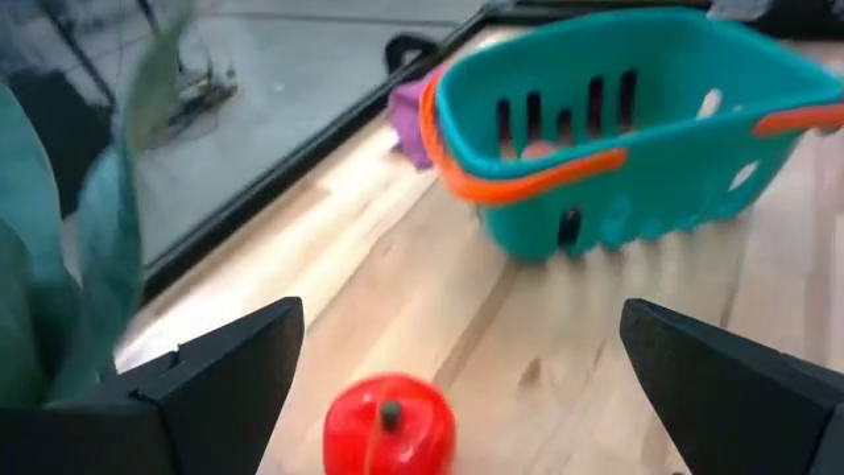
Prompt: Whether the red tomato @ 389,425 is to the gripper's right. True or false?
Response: False.

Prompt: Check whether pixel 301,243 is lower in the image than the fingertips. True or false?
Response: False.

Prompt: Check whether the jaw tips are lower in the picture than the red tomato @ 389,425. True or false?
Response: False.

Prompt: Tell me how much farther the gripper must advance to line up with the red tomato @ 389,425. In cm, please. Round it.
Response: 4

